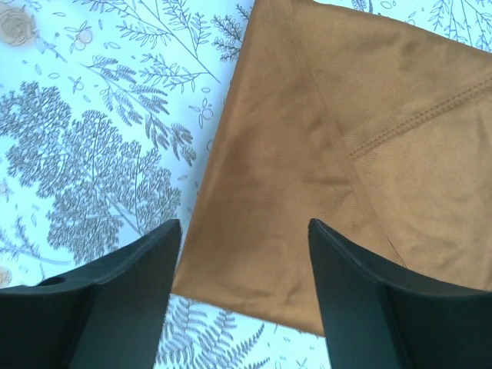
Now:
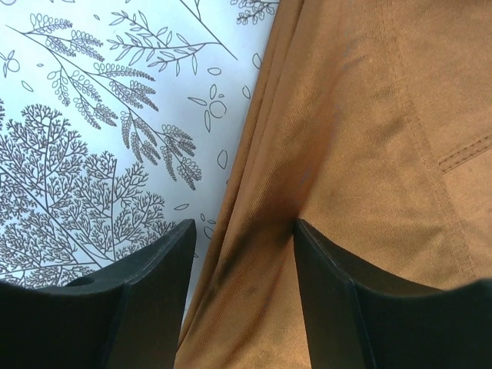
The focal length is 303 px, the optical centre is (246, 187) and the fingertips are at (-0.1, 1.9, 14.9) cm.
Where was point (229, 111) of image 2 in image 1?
[215, 115]
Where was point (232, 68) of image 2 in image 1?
[217, 88]
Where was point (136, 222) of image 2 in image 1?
[152, 187]
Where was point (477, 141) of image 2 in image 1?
[378, 137]
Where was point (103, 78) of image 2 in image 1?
[135, 93]
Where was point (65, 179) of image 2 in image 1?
[106, 158]
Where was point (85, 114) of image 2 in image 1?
[122, 116]
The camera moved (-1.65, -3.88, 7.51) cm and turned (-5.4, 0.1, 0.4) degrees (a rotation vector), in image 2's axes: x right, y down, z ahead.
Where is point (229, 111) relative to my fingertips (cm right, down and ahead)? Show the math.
Same point in image 1: (215, 115)
Lens distortion: small
With the camera's turn undone = (215, 115) rotated by (5.4, -0.1, -0.4) degrees = (213, 84)
Disparity in y = 84 - 111 = -27 px
Pixels from centre = 84 - 187 = -103 px
Depth = (focal length * move down - pixels from centre * move ahead) / disparity = (303 * (-3.88) - (-103) * 7.51) / (-27) = (-1175.64 - (-773.53)) / (-27) = -402.11 / (-27) = 14.9 cm
Right of the camera = (x - centre x) * depth / focal length = (229 - 246) * 14.9 / 303 = -0.8 cm
Down from the camera = (y - centre y) * depth / focal length = (111 - 187) * 14.9 / 303 = -3.7 cm
Offset = (right, down, depth) - fingertips = (-0.8, -3.7, 14.9) - (-0.1, 1.9, 14.9) = (-0.7, -5.6, 0.0) cm
If I closed now, would that point be between the fingertips? no
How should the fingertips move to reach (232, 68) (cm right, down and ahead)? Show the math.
Same point in image 1: (217, 88)
Lens distortion: small, but the parallax is too slight for a reliable depth
Depth by eye ≈ 14.3 cm
Right of the camera = (x - centre x) * depth / focal length = (232 - 246) * 14.3 / 303 = -0.7 cm
Down from the camera = (y - centre y) * depth / focal length = (68 - 187) * 14.3 / 303 = -5.6 cm
Offset = (right, down, depth) - fingertips = (-0.7, -5.6, 14.3) - (-0.1, 1.9, 14.9) = (-0.6, -7.5, -0.6) cm
If I closed now, would that point be between the fingertips? no
